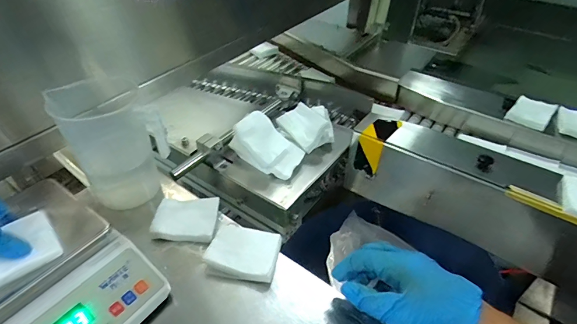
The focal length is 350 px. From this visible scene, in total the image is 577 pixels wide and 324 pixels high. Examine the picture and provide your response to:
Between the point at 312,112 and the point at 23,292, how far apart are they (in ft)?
1.656

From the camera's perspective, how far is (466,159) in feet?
1.979

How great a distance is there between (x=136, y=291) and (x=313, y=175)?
1.164 feet

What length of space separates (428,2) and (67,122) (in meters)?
2.465

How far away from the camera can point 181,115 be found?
755 millimetres

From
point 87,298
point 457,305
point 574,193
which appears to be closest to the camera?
point 457,305

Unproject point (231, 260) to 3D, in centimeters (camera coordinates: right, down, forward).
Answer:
(-7.5, 13.0, 46.5)

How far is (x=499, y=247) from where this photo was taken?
631mm

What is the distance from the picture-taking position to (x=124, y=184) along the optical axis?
0.530m

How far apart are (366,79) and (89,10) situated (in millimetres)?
1615

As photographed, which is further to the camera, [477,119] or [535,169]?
[477,119]

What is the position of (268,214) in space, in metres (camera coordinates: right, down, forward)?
(-0.035, 0.092, 0.623)

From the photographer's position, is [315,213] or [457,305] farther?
[315,213]

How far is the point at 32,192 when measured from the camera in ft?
1.619

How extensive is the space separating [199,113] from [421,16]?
225.7 centimetres

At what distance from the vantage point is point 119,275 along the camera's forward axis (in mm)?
412

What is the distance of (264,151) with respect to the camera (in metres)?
0.618

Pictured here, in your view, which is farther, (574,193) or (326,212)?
(326,212)

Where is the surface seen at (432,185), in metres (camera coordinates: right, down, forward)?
(0.261, 0.043, 0.641)

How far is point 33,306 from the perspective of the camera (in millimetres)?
378

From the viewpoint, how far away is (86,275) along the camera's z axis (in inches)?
15.84

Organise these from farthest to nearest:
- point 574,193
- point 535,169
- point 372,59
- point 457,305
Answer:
point 372,59 > point 535,169 > point 574,193 > point 457,305

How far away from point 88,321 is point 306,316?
243mm
